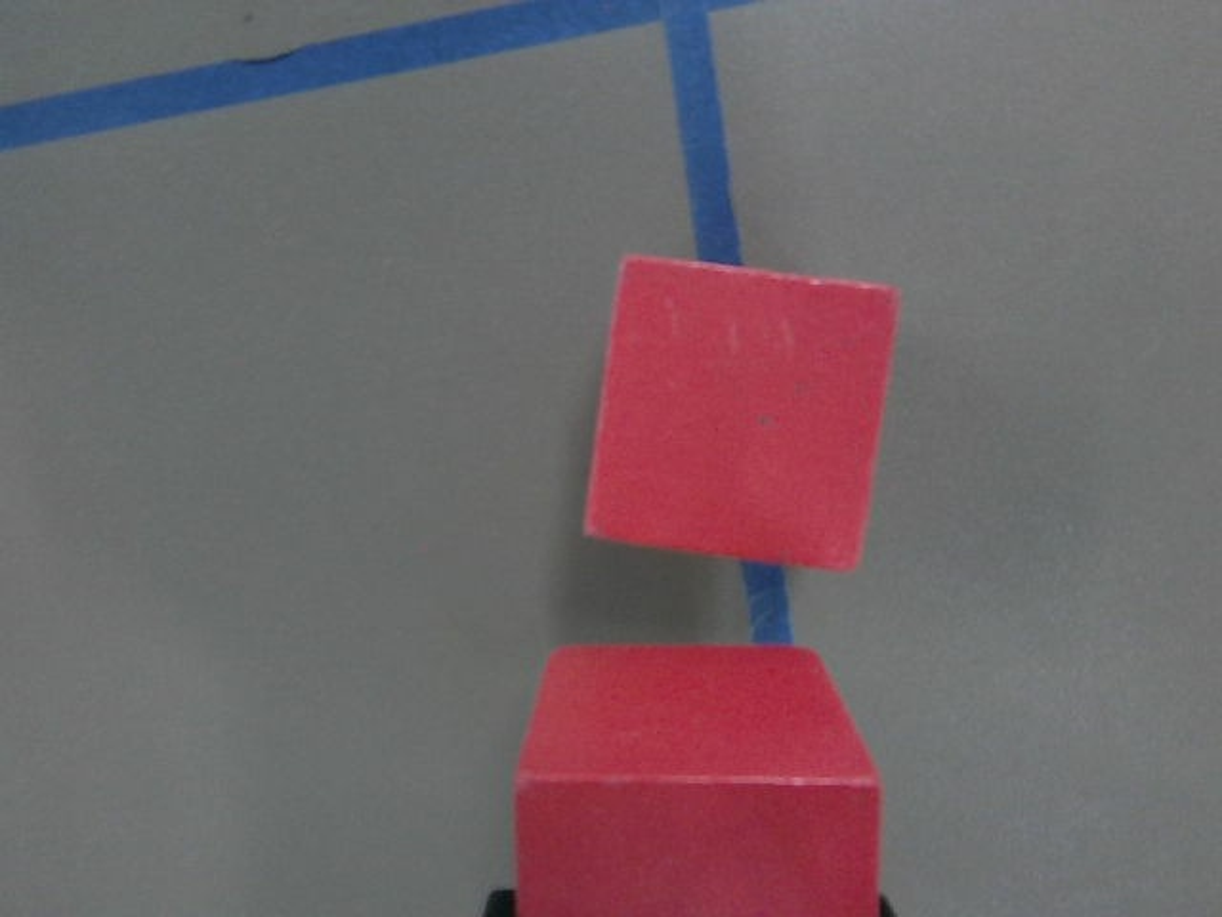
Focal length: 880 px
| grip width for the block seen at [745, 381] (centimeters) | 4.9 |
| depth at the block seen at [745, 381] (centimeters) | 15.5 |
